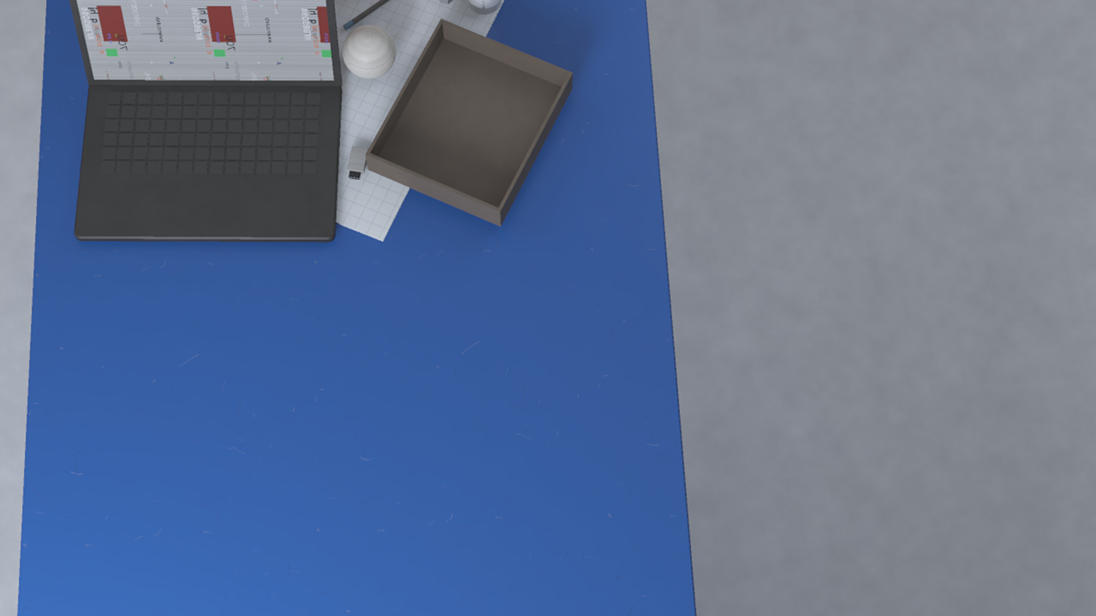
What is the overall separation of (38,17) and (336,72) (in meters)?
1.276

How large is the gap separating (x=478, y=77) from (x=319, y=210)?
0.267 meters

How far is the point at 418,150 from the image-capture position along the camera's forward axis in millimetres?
2442

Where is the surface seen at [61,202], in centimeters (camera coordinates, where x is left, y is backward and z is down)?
(59.5, -242.0, -12.9)

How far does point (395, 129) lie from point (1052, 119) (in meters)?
1.471

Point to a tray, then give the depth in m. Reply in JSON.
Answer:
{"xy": [469, 121], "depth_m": 2.456}

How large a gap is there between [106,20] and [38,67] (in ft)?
3.819

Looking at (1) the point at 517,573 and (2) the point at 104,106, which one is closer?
(1) the point at 517,573

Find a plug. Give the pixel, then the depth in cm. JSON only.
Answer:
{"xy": [357, 162], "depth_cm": 242.9}

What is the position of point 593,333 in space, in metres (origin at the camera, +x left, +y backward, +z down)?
(-0.055, -2.358, 0.030)

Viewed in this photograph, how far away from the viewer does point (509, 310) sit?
2.369 meters

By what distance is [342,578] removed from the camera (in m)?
2.246

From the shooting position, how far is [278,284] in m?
2.380

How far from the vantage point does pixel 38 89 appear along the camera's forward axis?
3.472 m

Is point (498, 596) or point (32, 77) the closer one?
point (498, 596)

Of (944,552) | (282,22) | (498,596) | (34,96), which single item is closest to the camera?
(498,596)

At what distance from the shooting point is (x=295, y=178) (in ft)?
7.929

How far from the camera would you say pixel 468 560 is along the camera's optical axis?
2.255 meters

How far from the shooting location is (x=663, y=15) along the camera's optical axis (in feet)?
11.584
